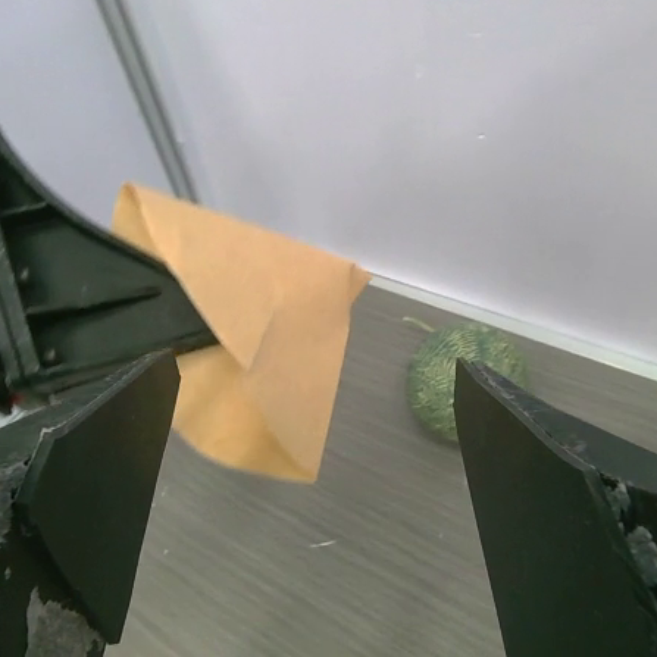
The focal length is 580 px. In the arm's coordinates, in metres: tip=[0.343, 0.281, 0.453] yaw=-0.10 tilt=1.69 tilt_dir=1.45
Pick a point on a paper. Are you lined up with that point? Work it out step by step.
Paper: pixel (272, 296)
Spot straight below the gripper: below the picture
Offset right in the picture ≈ -0.018 m
Offset up in the picture ≈ 0.053 m
Picture right, in the arm's axes = (cos(yaw), sin(yaw)) = (cos(-0.10), sin(-0.10)) = (0.995, -0.100)
Picture up, in the arm's axes = (-sin(yaw), cos(yaw)) = (0.100, 0.995)
Move = offset right × picture right + offset up × picture up = -0.018 × (0.995, -0.100) + 0.053 × (0.100, 0.995) = (-0.013, 0.055) m
Target = tip + move = (0.343, 0.281) + (-0.013, 0.055) = (0.330, 0.336) m
Length of the move = √((-0.013)² + 0.055²) = 0.057 m
Lined up (within 0.02 m)? 0.057 ≥ 0.02, so no
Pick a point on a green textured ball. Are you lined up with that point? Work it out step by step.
Green textured ball: pixel (472, 341)
Spot straight below the gripper: below the picture
Offset right in the picture ≈ 0.092 m
Offset up in the picture ≈ 0.278 m
Picture right, in the arm's axes = (cos(yaw), sin(yaw)) = (cos(-0.10), sin(-0.10)) = (0.995, -0.100)
Picture up, in the arm's axes = (-sin(yaw), cos(yaw)) = (0.100, 0.995)
Move = offset right × picture right + offset up × picture up = 0.092 × (0.995, -0.100) + 0.278 × (0.100, 0.995) = (0.119, 0.267) m
Target = tip + move = (0.343, 0.281) + (0.119, 0.267) = (0.462, 0.548) m
Length of the move = √(0.119² + 0.267²) = 0.292 m
Lined up (within 0.02 m)? 0.292 ≥ 0.02, so no
